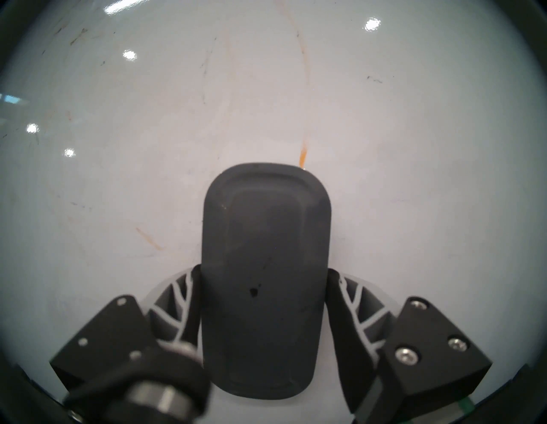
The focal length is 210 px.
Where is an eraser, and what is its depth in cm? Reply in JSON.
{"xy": [265, 266], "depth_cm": 9.2}
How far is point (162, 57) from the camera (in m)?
0.11
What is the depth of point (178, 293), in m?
0.08
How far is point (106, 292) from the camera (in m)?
0.12
